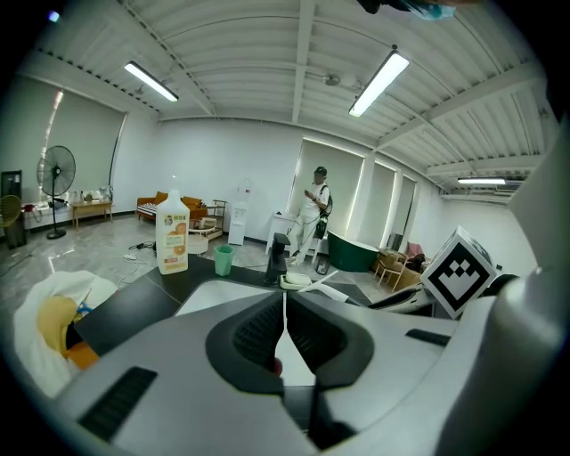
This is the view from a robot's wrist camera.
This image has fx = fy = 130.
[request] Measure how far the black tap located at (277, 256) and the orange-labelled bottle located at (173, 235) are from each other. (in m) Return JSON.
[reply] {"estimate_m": 0.34}
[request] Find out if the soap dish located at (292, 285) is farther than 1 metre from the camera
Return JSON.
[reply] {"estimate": false}
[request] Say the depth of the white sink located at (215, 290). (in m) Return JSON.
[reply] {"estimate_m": 0.41}
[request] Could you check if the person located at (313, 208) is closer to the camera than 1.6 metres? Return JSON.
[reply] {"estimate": false}
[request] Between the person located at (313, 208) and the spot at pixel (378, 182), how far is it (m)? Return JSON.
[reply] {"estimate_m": 2.37}
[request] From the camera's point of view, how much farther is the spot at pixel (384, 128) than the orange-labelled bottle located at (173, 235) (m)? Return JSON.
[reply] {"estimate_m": 1.78}
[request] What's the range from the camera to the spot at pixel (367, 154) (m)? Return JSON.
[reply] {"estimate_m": 2.96}
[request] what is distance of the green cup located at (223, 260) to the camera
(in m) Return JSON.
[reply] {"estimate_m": 0.45}
